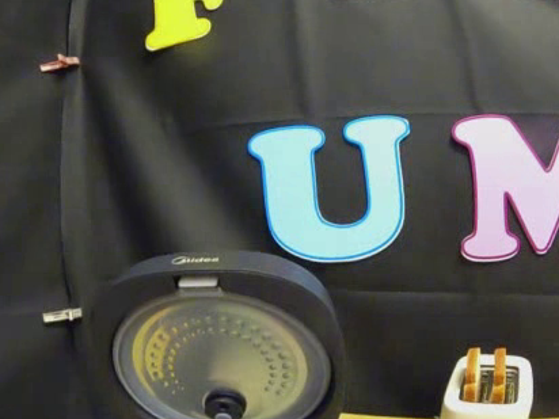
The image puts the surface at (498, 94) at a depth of 29.4 inches.
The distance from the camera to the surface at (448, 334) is 30.6 inches.
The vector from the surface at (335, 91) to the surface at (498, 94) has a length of 13.1 inches.
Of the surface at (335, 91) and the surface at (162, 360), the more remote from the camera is the surface at (335, 91).
